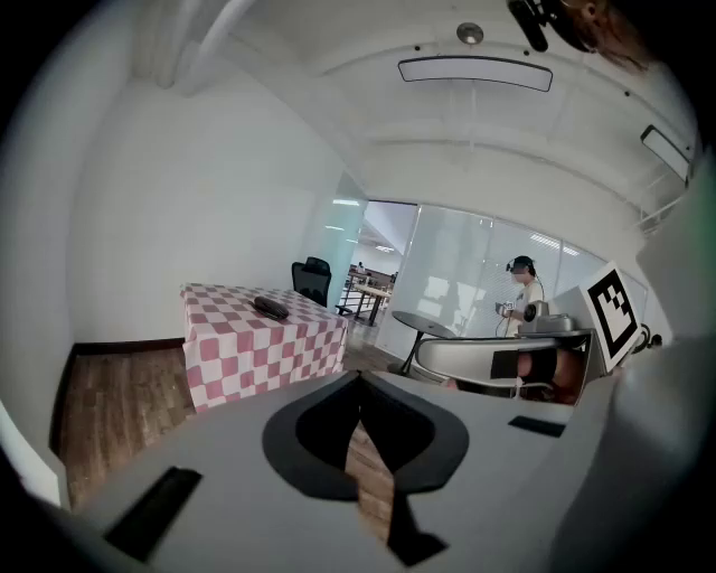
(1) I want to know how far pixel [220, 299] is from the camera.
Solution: Approximately 699 mm
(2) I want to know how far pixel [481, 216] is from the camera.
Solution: Approximately 2045 mm
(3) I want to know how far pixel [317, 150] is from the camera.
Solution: Approximately 1674 mm
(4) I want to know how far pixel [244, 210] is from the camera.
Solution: Approximately 1301 mm
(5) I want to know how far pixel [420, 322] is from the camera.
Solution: Approximately 1898 mm
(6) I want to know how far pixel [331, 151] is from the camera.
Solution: Approximately 1845 mm
